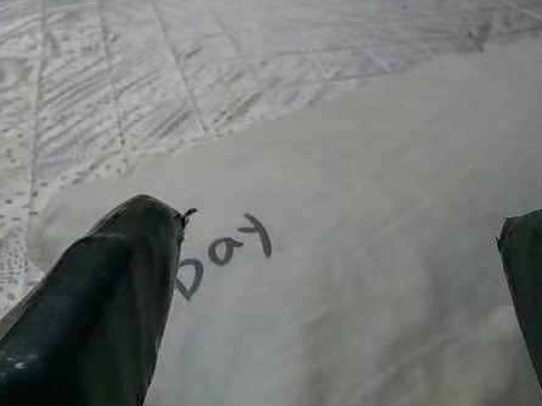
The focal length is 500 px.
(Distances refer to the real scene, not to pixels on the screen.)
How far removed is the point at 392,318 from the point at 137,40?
724mm

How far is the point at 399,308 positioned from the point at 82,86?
0.614 metres

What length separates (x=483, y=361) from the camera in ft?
0.712

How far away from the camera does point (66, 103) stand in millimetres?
676

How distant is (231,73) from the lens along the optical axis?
2.401 ft

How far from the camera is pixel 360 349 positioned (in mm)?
219

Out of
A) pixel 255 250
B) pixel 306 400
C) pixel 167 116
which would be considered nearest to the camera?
pixel 306 400

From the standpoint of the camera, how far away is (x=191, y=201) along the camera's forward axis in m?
0.301

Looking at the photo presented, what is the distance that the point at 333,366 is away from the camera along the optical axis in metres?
0.216

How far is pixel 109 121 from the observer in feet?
2.100

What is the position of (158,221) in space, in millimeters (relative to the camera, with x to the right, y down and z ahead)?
(-21, 3, 94)

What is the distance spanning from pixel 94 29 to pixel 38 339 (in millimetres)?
894

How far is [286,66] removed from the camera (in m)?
0.753

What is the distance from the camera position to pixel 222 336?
23.8 centimetres

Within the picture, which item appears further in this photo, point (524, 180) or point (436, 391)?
point (524, 180)

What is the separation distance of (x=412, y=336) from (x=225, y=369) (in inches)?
3.37

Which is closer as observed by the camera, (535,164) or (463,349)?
(463,349)

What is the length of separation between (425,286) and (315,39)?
0.667 metres

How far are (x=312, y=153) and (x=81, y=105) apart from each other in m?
0.462

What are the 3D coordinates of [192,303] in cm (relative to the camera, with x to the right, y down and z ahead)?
(-3.9, 5.1, 25.5)

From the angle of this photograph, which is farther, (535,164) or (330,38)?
(330,38)

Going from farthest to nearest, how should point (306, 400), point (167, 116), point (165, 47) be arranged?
point (165, 47) > point (167, 116) > point (306, 400)

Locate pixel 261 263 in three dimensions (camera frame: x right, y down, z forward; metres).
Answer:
(-0.005, 0.031, 0.255)
